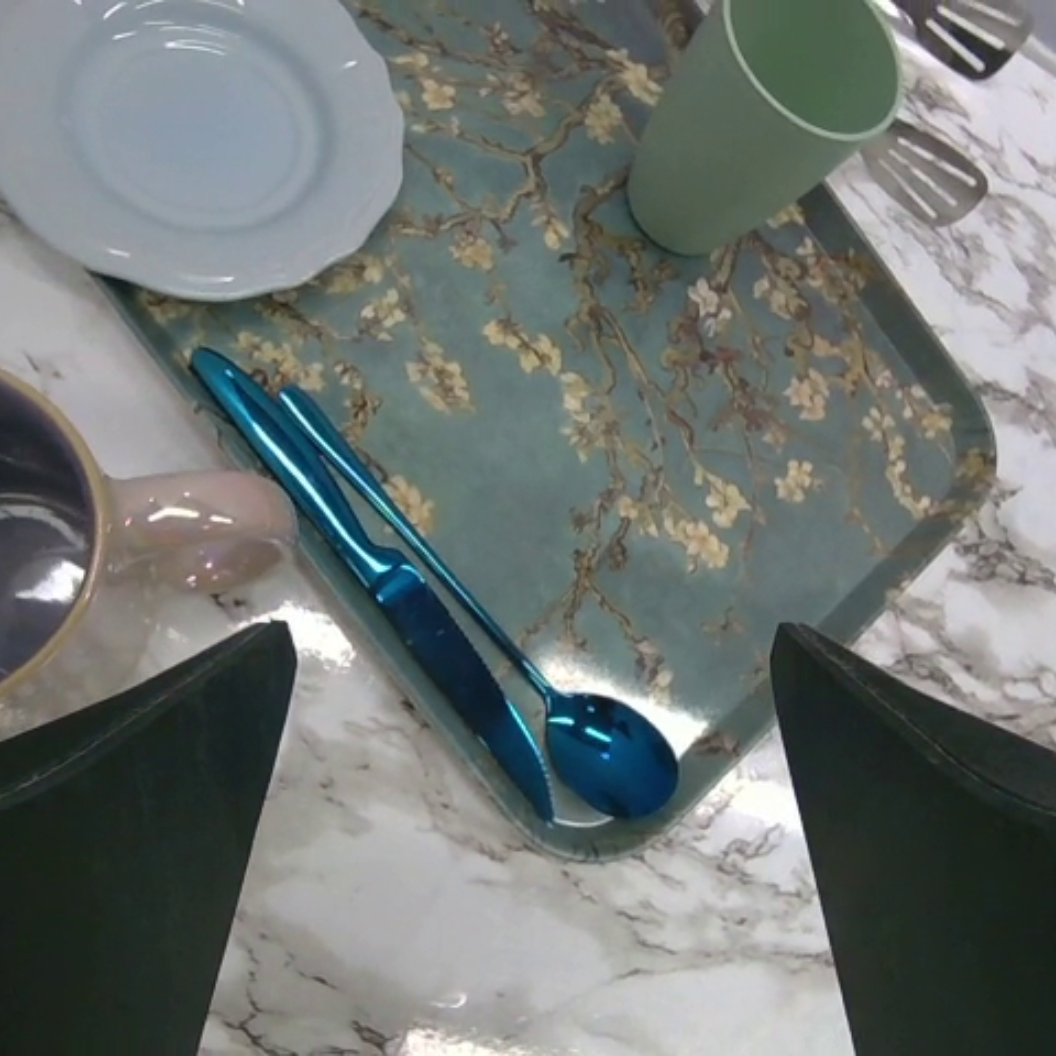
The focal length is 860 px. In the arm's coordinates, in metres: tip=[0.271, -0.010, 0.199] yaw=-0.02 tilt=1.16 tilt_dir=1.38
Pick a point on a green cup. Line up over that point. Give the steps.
Green cup: pixel (744, 133)
Where the gripper would land: (371, 708)
Gap right in the image ≈ 0.107 m
Gap up in the image ≈ 0.199 m
Image right, in the arm's axes = (cos(yaw), sin(yaw)) = (cos(-0.02), sin(-0.02)) = (1.000, -0.020)
Image up, in the arm's axes = (-sin(yaw), cos(yaw)) = (0.020, 1.000)
Move = gap right * image right + gap up * image up = 0.107 * (1.000, -0.020) + 0.199 * (0.020, 1.000) = (0.111, 0.197) m
Target = tip + move = (0.271, -0.010) + (0.111, 0.197) = (0.382, 0.187) m
Distance to move = sqrt(0.111^2 + 0.197^2) = 0.226 m
Lined up to begin with (within 0.02 m)? 0.226 >= 0.02, so no
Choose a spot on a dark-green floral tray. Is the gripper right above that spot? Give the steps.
Dark-green floral tray: pixel (665, 456)
Where the gripper would land: (371, 708)
Gap right in the image ≈ 0.118 m
Gap up in the image ≈ 0.108 m
Image right, in the arm's axes = (cos(yaw), sin(yaw)) = (cos(-0.02), sin(-0.02)) = (1.000, -0.020)
Image up, in the arm's axes = (-sin(yaw), cos(yaw)) = (0.020, 1.000)
Move = gap right * image right + gap up * image up = 0.118 * (1.000, -0.020) + 0.108 * (0.020, 1.000) = (0.120, 0.106) m
Target = tip + move = (0.271, -0.010) + (0.120, 0.106) = (0.391, 0.096) m
Distance to move = sqrt(0.120^2 + 0.106^2) = 0.160 m
Lined up (within 0.02 m)? 0.160 >= 0.02, so no
